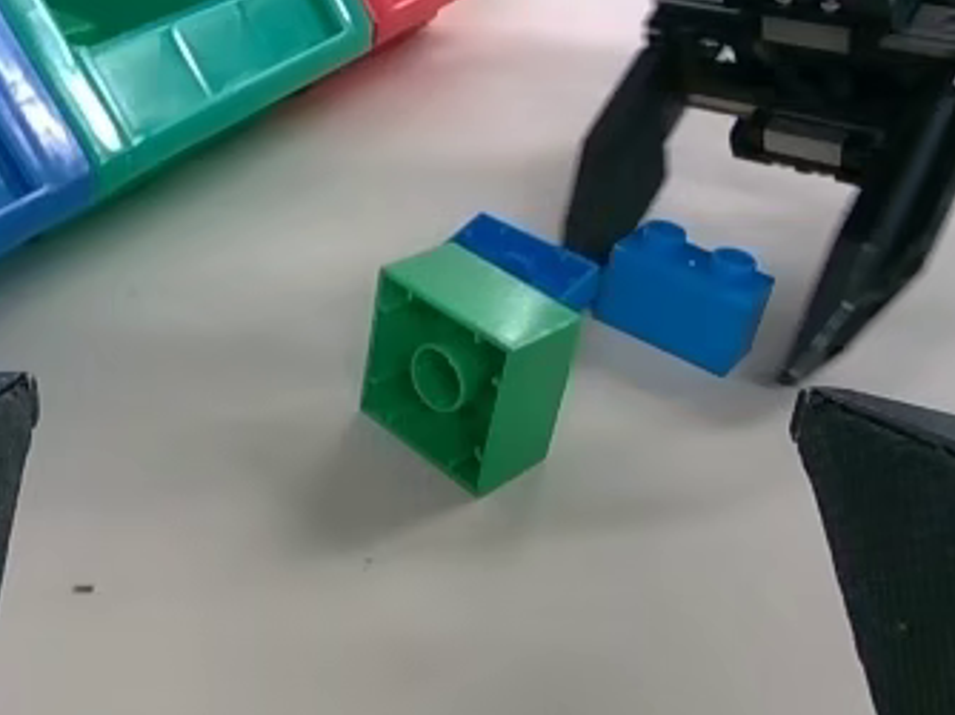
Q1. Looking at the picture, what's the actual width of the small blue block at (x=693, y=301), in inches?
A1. Approx. 1.2 inches

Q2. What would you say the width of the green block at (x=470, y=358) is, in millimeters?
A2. Approx. 35 millimeters

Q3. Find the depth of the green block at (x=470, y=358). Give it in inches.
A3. Approx. 7.2 inches

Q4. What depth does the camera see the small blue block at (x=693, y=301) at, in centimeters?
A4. Approx. 22.3 centimeters

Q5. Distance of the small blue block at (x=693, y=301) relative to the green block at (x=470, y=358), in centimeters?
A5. Approx. 6.5 centimeters

